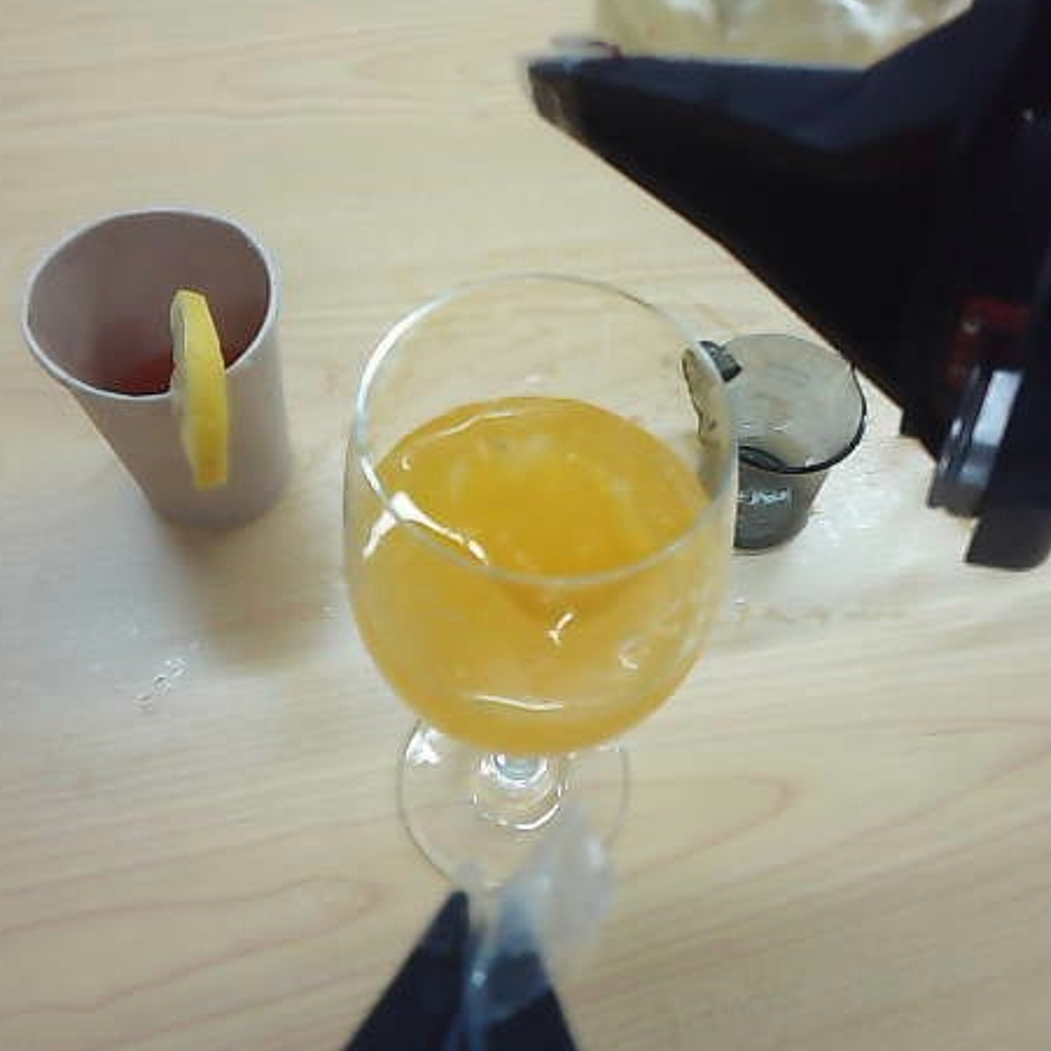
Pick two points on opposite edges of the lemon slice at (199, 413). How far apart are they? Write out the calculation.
Real size ~ 5.2 cm
Endpoints: (199, 293), (199, 486)
Size in pixels = 486 - 293 = 193 px
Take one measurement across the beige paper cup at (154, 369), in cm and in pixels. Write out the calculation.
Real size ~ 10.4 cm
Endpoints: (143, 210), (165, 518)
Size in pixels = sqrt((165 - 143)**2 + (518 - 210)**2) = 309 px
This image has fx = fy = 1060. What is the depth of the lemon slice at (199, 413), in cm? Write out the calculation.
Depth = focal length * real size / size in pixels = 1060 * 5.2 / 193 = 28.6 cm
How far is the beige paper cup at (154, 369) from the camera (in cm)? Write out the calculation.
Depth = focal length * real size / size in pixels = 1060 * 10.4 / 309 = 35.7 cm
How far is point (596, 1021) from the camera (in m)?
0.310
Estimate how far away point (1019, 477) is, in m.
0.132
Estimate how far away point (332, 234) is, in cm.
45.9
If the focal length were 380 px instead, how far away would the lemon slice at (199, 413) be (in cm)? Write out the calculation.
Depth = focal length * real size / size in pixels = 380 * 5.2 / 193 = 10.2 cm
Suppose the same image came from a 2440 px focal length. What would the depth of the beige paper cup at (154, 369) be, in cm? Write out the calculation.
Depth = focal length * real size / size in pixels = 2440 * 10.4 / 309 = 82.1 cm
